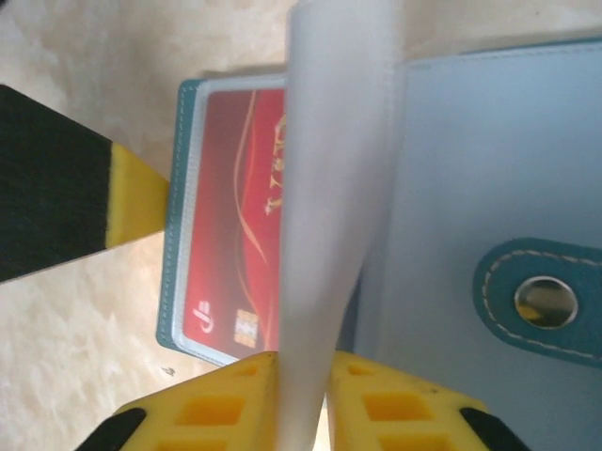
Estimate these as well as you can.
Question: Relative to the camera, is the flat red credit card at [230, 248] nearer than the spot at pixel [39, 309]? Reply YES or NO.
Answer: YES.

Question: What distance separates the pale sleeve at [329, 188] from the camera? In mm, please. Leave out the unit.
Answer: 104

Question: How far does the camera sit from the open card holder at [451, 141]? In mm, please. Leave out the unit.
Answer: 92

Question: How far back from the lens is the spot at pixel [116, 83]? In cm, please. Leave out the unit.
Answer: 17.8

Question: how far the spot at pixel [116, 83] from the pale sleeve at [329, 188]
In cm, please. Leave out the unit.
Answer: 13.6

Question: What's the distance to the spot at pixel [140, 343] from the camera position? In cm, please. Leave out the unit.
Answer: 16.8

